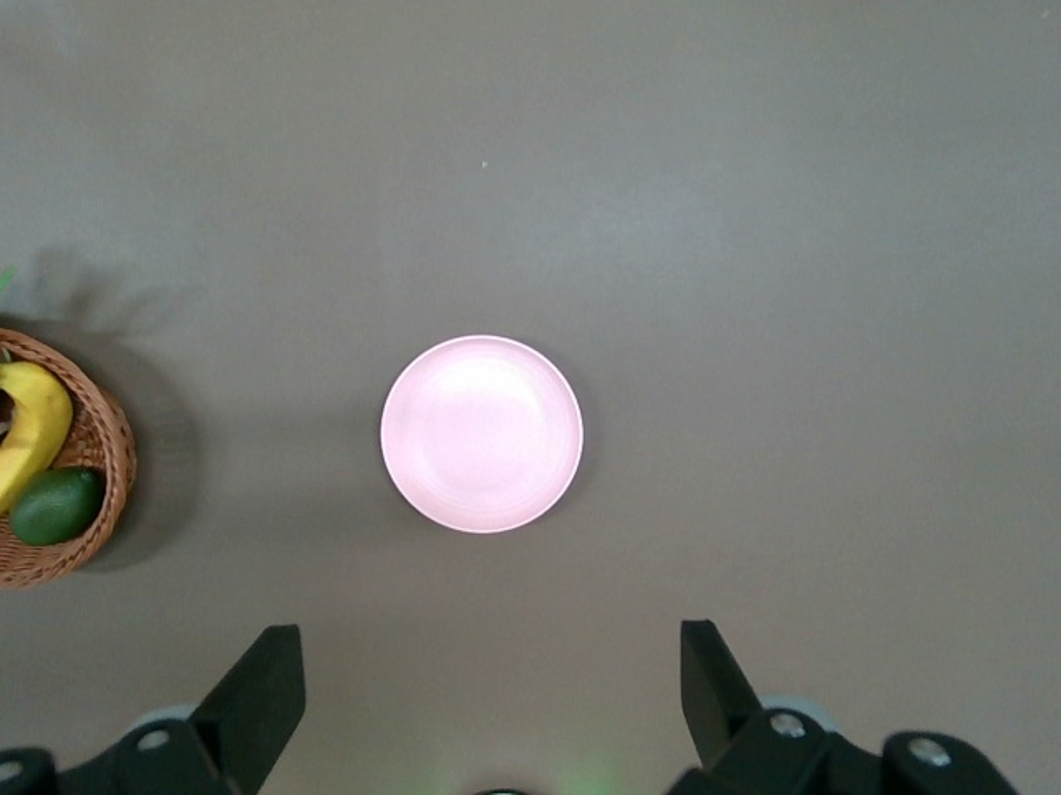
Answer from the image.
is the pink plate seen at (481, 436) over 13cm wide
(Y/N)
Y
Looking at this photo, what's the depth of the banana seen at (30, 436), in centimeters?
58.9cm
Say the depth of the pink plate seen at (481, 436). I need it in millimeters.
643mm
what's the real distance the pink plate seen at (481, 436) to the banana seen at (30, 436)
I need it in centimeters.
41.8cm
